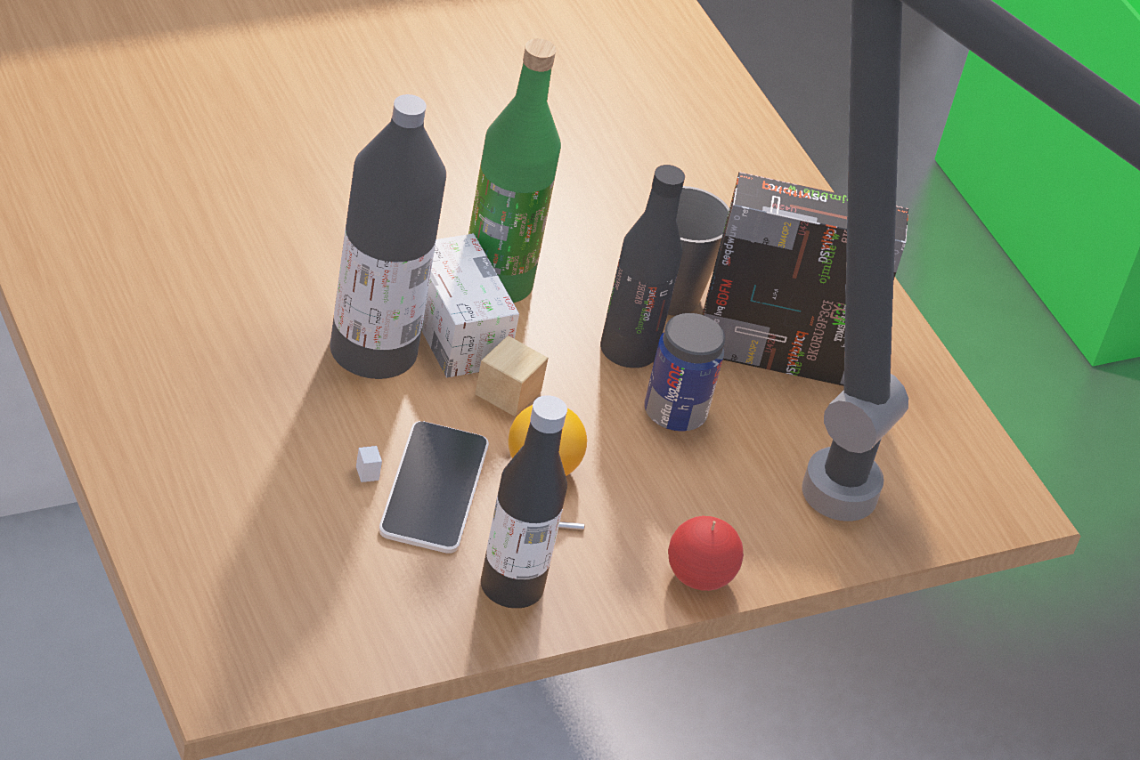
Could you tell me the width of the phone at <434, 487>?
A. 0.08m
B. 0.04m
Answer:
A. 0.08m
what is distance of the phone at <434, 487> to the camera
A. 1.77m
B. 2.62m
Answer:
B. 2.62m
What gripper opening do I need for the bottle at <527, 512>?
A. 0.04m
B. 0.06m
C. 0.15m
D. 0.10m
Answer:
B. 0.06m
